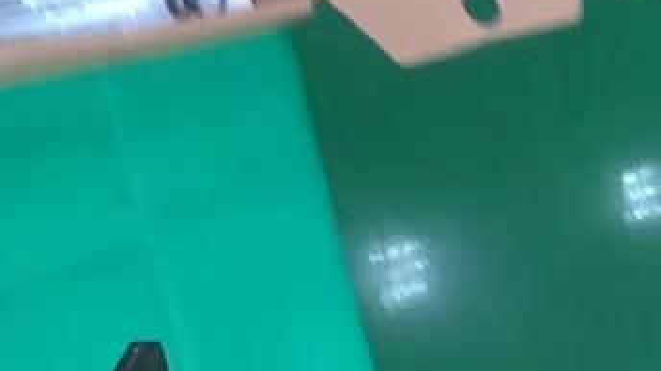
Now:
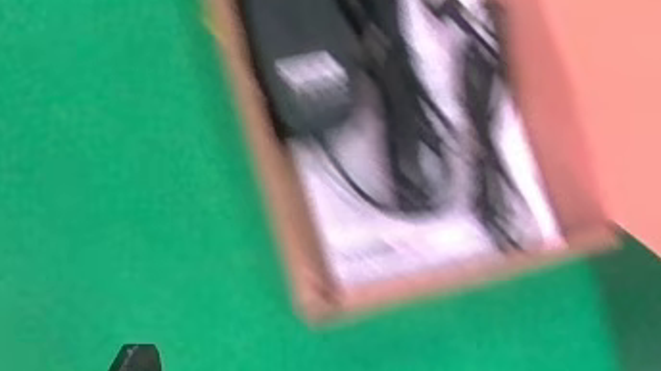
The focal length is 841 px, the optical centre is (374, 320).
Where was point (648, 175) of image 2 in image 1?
out of view
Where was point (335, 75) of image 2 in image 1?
out of view
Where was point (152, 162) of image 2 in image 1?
out of view
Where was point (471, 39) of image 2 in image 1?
out of view
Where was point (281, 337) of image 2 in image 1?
out of view
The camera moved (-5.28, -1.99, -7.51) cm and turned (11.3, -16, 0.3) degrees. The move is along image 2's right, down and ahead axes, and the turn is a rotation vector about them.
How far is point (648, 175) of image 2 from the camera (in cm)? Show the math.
Same point in image 1: out of view, so can't triangulate
Depth by eye ≈ 47.0 cm
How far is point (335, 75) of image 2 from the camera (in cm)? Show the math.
Same point in image 1: out of view, so can't triangulate
Depth by eye ≈ 47.4 cm
